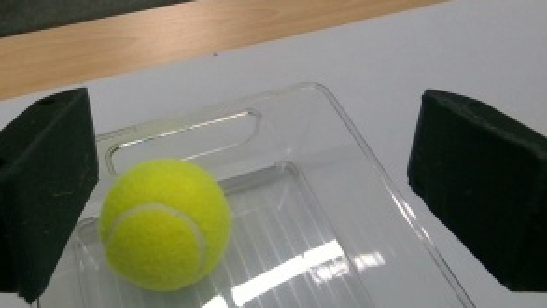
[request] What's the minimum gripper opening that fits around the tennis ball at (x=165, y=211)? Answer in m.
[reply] about 0.062 metres
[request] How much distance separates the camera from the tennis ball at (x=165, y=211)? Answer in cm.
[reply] about 17.9 centimetres
